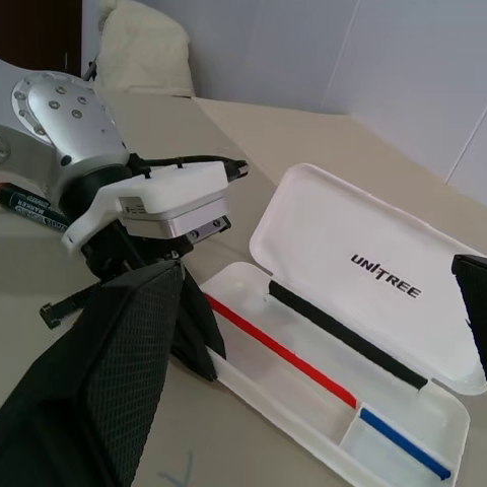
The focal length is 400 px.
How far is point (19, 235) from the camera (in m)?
0.306
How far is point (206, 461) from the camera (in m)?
0.206
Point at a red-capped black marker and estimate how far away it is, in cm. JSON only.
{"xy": [25, 201], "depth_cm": 32.3}
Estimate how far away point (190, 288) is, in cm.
24.3
